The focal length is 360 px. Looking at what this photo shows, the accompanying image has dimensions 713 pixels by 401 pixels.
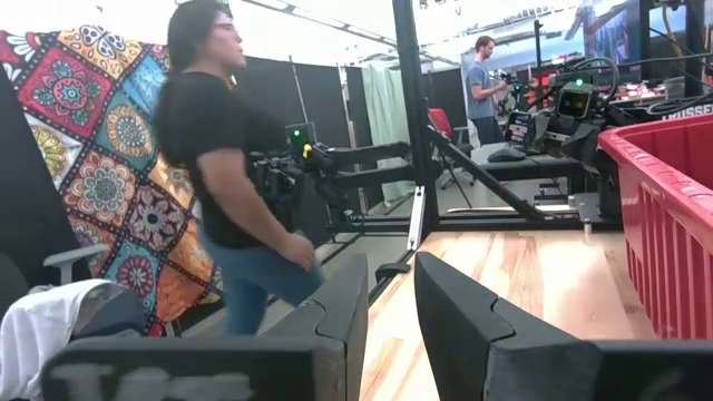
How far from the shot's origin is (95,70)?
1.799m

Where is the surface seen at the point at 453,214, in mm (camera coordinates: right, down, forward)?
(232, 26, 875)

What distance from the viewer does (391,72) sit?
4.460 meters

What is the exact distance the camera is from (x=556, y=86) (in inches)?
24.09

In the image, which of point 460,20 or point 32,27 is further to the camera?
point 460,20

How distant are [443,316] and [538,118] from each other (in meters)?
0.611

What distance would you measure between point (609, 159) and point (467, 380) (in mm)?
658

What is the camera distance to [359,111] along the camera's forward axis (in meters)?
3.936

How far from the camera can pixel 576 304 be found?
46.2cm

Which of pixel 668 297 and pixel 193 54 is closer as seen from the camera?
pixel 668 297

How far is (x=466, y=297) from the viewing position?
0.075 m

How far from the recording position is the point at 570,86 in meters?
0.588

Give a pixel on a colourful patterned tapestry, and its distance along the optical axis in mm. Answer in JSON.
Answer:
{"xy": [96, 167], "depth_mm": 1810}

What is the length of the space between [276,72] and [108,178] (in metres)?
1.693

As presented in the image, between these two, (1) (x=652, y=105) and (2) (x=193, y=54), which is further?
(2) (x=193, y=54)

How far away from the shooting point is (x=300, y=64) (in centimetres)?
336.8

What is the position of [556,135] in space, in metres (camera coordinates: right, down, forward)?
(0.328, -0.113, 0.594)

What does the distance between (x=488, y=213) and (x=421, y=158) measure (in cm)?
20.6
